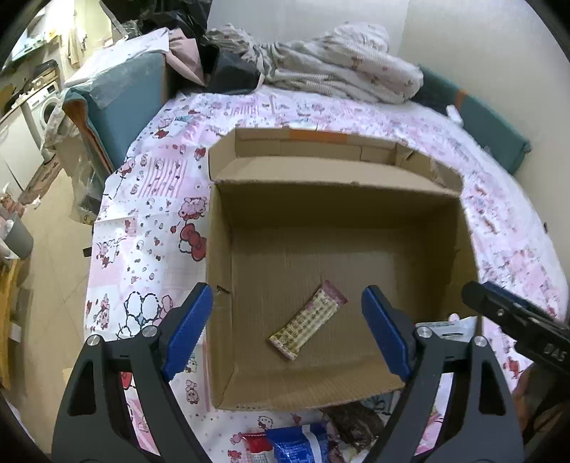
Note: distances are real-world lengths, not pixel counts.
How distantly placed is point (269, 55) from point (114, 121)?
862 millimetres

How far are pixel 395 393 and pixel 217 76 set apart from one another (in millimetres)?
940

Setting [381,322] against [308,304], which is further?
[308,304]

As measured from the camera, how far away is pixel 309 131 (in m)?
0.330

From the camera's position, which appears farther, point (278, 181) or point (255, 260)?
point (255, 260)

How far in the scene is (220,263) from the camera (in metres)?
0.189

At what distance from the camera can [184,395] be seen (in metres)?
0.171

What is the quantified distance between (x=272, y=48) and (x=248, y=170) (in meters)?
1.058

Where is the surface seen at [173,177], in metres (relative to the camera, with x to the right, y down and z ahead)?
(-0.216, -0.098, 0.373)

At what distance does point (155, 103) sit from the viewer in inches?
20.74

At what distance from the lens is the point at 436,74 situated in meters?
0.850

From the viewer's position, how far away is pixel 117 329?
0.202 metres

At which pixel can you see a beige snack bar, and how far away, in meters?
(306, 320), 0.229 meters

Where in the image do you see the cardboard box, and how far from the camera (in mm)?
[320,213], 240 mm

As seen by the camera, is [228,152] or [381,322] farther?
[228,152]

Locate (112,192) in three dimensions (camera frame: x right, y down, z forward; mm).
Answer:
(-347, -72, 331)

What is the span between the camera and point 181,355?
6.9cm

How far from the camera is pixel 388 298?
256 mm

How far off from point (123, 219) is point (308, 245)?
1.028ft
